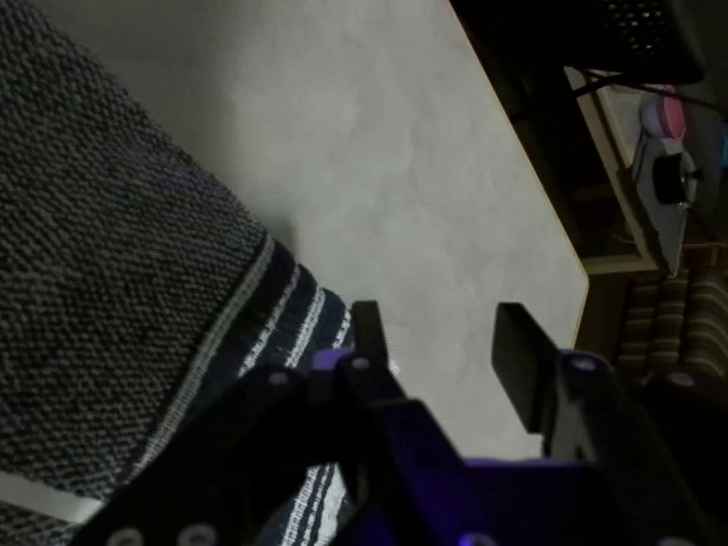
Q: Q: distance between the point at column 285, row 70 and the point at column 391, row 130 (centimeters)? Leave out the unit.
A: 8.8
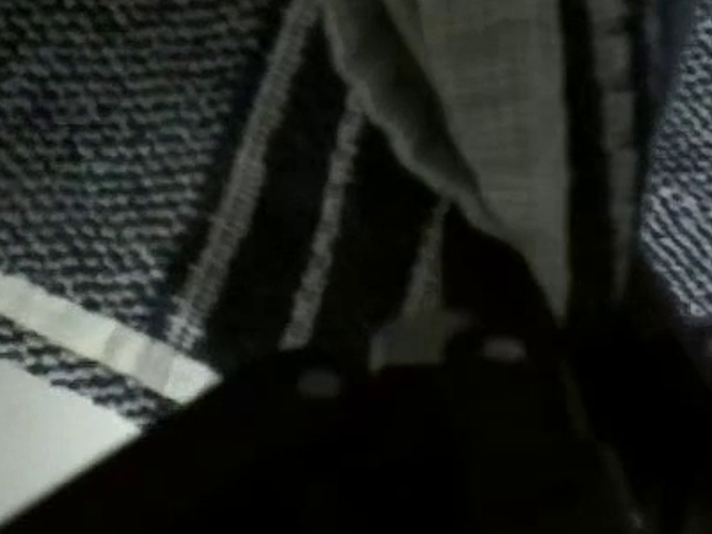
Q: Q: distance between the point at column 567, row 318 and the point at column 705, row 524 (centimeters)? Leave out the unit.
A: 3.2
